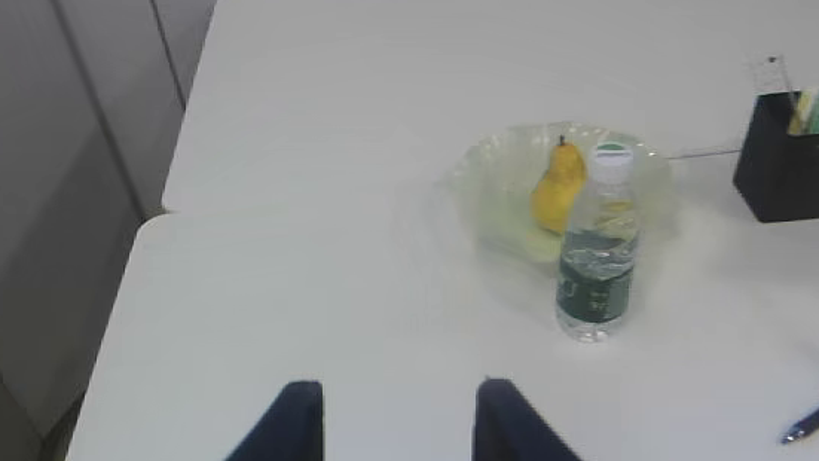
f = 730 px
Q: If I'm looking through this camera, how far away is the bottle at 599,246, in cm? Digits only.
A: 57.1
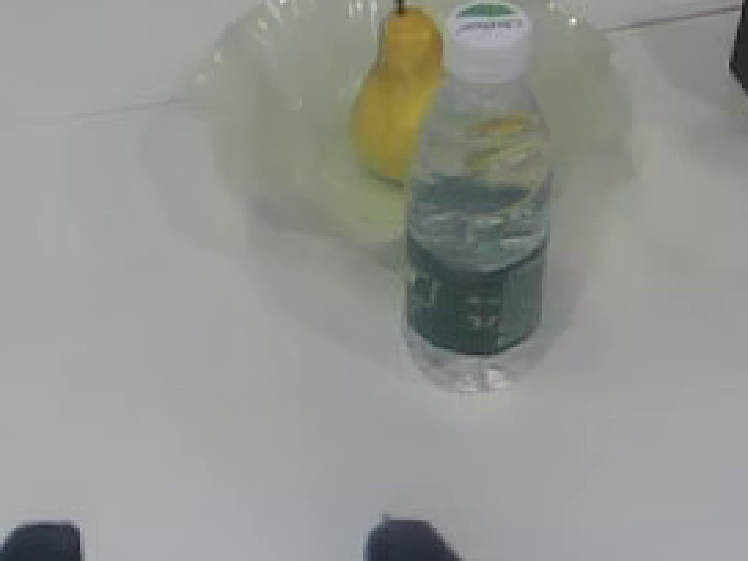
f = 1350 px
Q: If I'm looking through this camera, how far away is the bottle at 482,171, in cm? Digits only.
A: 52.5
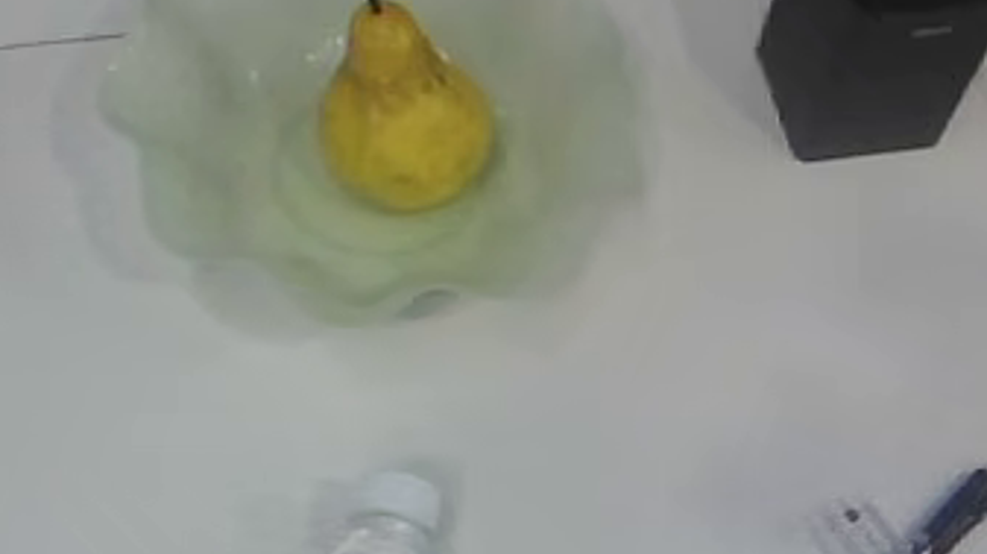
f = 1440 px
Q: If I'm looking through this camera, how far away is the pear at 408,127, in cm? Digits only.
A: 58.6
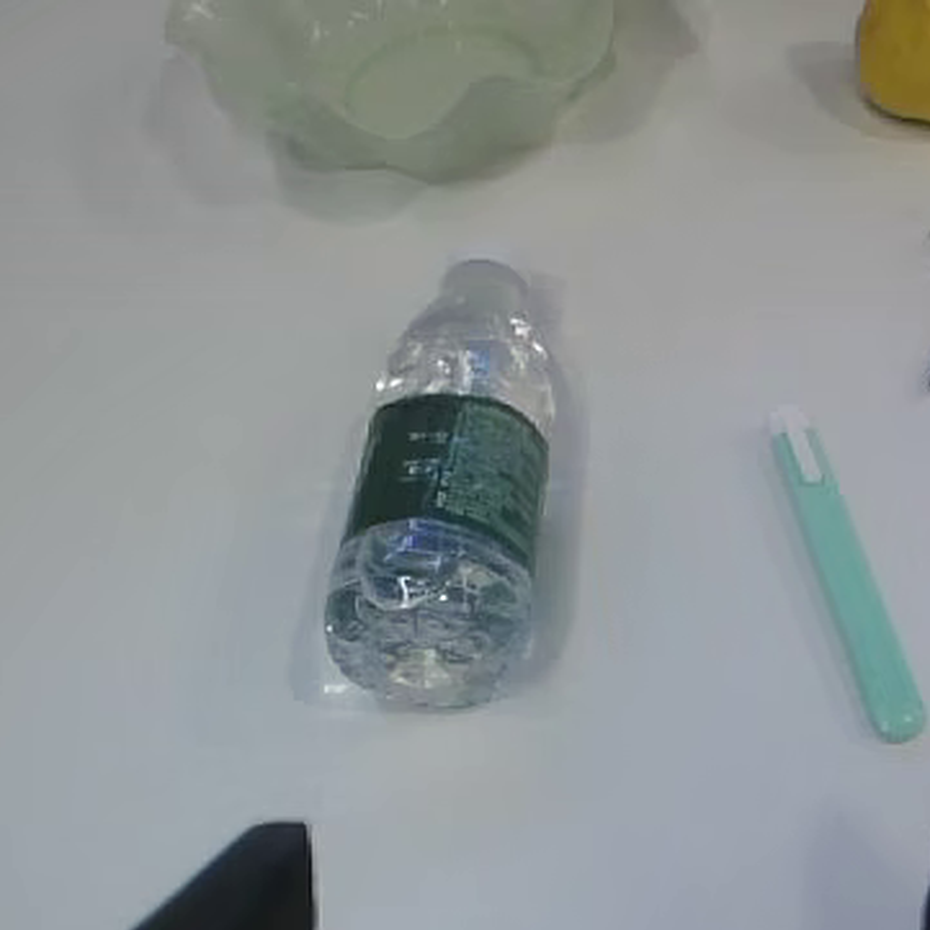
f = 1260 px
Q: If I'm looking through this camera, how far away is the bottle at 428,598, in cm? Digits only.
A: 35.5
